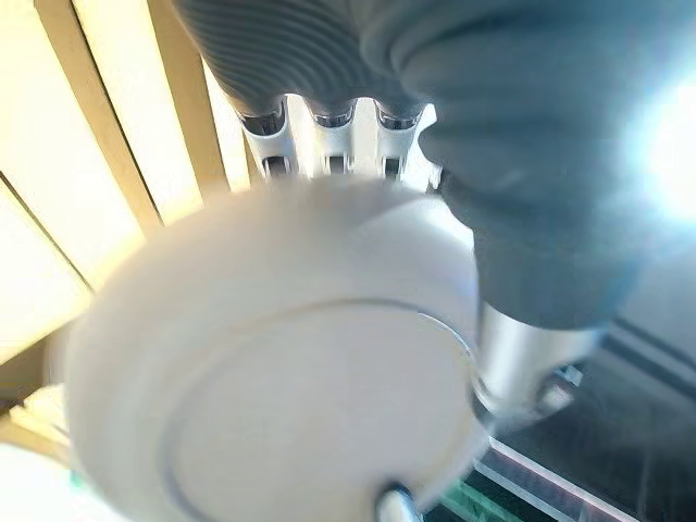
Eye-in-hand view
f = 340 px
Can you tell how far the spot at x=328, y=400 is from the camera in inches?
5.0 inches

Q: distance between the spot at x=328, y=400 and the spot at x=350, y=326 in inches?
1.3 inches

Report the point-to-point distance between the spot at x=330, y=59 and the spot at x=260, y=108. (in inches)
1.1 inches

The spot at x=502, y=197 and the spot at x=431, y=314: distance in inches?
2.6 inches

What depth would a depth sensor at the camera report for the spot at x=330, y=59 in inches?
2.8 inches

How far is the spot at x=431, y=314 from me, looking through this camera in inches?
4.6 inches

